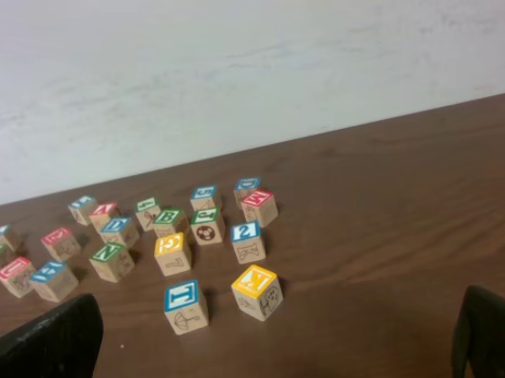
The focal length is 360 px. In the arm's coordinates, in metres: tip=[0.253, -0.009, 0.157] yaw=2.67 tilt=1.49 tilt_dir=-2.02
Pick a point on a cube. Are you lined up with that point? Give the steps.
Cube: pixel (256, 287)
Going straight down, the gripper lands: below the image
Gap right in the image ≈ -0.044 m
Gap up in the image ≈ 0.153 m
Image right, in the arm's axes = (cos(yaw), sin(yaw)) = (cos(2.67), sin(2.67)) = (-0.891, 0.454)
Image up, in the arm's axes = (-sin(yaw), cos(yaw)) = (-0.454, -0.891)
Move = gap right × image right + gap up × image up = -0.044 × (-0.891, 0.454) + 0.153 × (-0.454, -0.891) = (-0.030, -0.156) m
Goal = tip + move = (0.253, -0.009) + (-0.030, -0.156) = (0.223, -0.165) m
Length of the move = √((-0.030)² + (-0.156)²) = 0.159 m
Lined up (within 0.02 m)? 0.159 ≥ 0.02, so no
